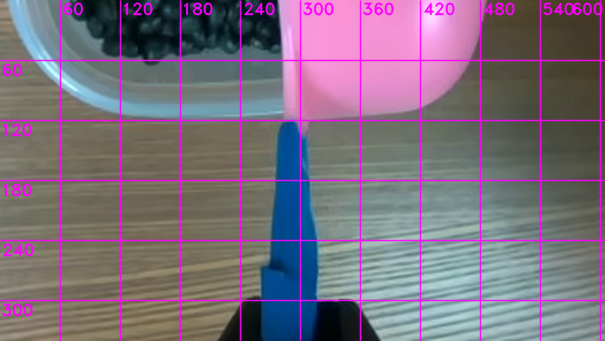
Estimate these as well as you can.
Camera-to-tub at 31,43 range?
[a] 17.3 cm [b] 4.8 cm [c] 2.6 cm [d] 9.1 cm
[a] 17.3 cm

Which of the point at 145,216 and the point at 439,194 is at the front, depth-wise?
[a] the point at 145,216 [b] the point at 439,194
[a] the point at 145,216

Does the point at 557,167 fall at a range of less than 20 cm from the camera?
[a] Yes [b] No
[b] No

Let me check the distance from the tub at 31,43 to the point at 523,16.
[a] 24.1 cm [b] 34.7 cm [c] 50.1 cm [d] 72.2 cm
[a] 24.1 cm

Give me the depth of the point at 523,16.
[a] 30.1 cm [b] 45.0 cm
[a] 30.1 cm

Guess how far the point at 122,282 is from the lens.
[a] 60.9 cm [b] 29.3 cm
[b] 29.3 cm

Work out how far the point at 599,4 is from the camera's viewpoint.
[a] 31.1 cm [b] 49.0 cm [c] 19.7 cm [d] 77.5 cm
[a] 31.1 cm

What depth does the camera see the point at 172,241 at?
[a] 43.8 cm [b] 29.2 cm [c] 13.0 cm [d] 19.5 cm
[b] 29.2 cm

